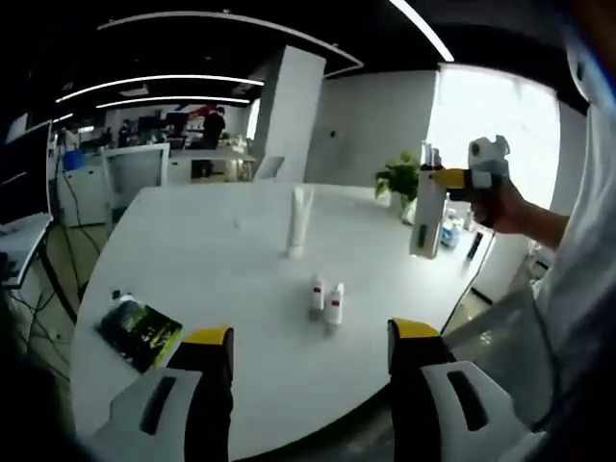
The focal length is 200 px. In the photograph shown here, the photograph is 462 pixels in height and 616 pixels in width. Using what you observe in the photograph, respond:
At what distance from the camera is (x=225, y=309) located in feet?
1.050

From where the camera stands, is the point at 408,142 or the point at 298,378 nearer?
the point at 298,378

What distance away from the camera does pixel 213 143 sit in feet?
11.244

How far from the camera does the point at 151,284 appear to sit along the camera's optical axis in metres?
0.312

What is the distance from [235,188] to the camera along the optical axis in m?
1.022

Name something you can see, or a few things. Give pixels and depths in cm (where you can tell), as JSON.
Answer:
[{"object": "white table", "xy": [221, 261], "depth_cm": 44.5}, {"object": "potted plant", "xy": [397, 178], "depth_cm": 103.1}, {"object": "white tube", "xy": [300, 219], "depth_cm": 48.5}, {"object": "green packet", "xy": [140, 333]}]

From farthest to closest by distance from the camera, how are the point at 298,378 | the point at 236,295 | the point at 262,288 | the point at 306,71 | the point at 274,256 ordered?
the point at 306,71, the point at 274,256, the point at 262,288, the point at 236,295, the point at 298,378

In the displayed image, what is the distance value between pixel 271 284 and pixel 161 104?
6.229m

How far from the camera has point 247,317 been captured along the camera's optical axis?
0.318m

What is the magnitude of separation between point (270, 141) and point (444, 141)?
233.6cm

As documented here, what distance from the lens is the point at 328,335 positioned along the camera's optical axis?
1.031 feet

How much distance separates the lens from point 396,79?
2211 millimetres

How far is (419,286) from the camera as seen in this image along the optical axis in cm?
48.5

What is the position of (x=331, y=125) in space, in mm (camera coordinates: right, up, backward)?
(358, 1902, -3347)

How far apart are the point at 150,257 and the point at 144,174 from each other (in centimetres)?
80.8

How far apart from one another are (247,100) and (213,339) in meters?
6.511

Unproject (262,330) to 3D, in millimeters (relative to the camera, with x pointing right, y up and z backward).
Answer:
(-81, -163, -298)

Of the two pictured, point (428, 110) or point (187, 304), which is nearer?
point (187, 304)
